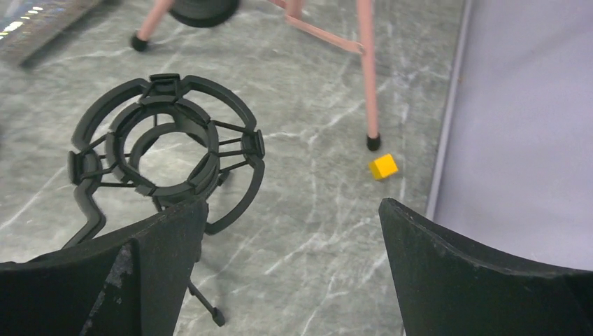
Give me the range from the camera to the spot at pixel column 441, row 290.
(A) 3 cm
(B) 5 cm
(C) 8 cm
(C) 8 cm
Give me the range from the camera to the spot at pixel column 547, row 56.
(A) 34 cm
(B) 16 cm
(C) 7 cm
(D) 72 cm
(A) 34 cm
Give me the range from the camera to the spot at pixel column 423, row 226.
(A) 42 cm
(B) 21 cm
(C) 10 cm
(C) 10 cm
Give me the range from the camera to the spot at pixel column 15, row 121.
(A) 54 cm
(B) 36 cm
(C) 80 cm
(B) 36 cm
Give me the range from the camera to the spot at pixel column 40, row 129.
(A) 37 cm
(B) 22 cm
(A) 37 cm
